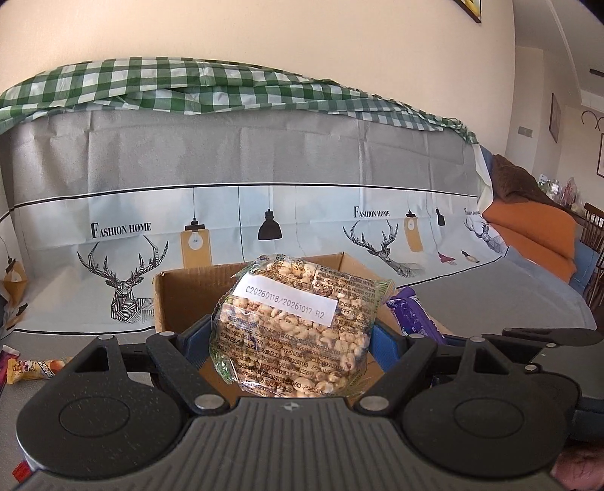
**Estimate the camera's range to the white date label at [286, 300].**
13.4 centimetres

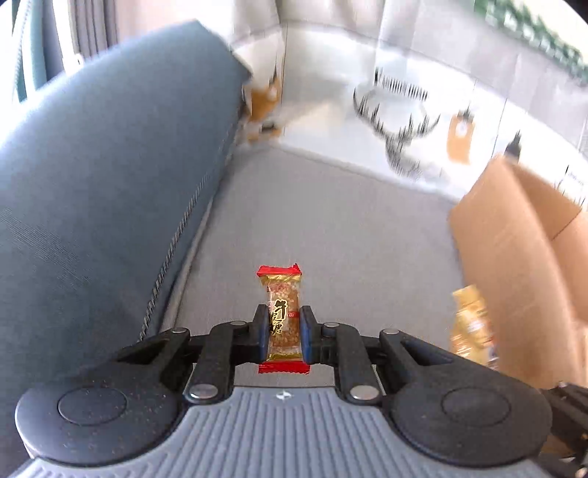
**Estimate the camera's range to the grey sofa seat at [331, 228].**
30.6 centimetres

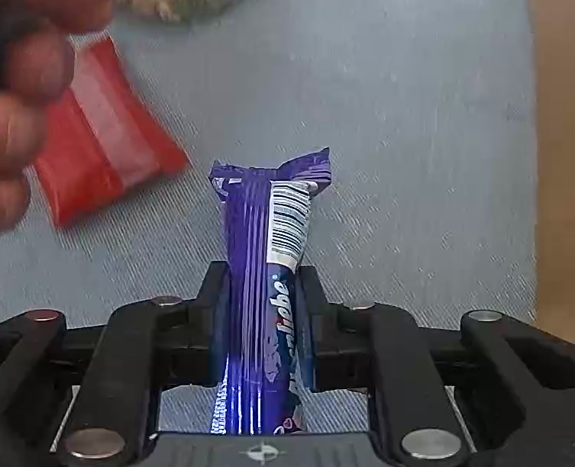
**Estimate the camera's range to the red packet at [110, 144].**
20.8 centimetres

